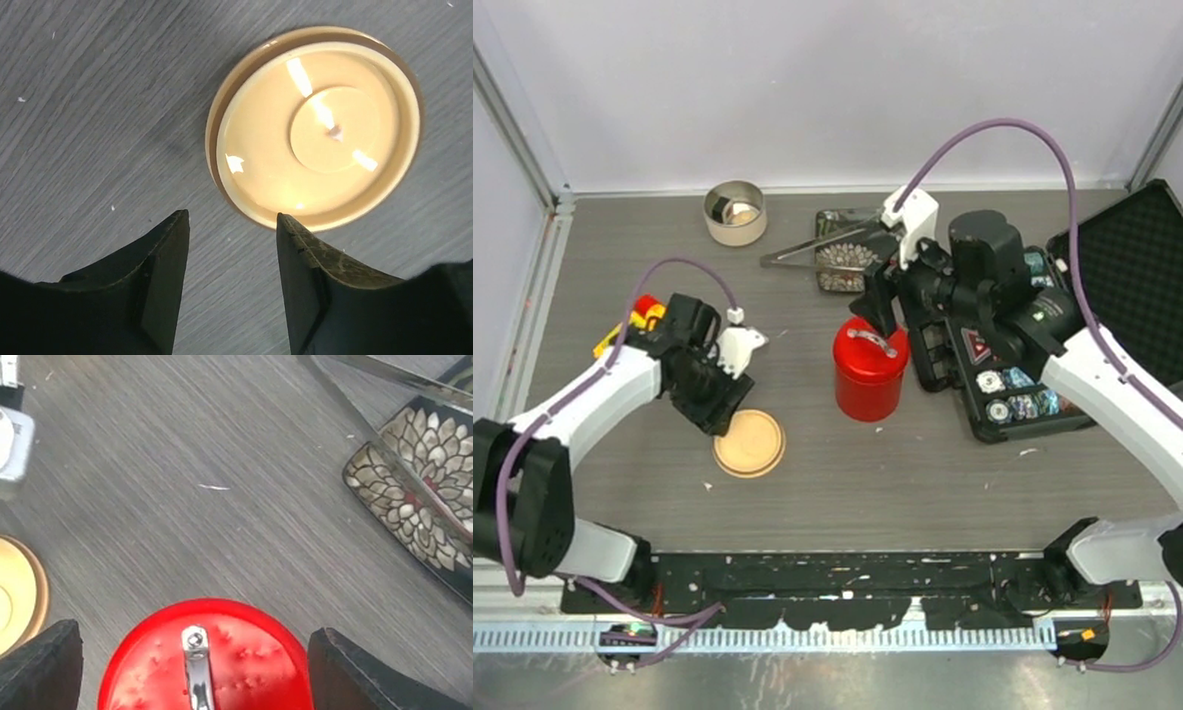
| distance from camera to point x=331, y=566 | 17.2 inches. |
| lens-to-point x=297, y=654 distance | 10.0 inches. |
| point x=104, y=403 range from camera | 19.2 inches. |
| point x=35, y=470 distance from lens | 18.3 inches. |
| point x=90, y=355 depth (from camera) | 19.9 inches. |
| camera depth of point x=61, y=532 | 17.5 inches. |
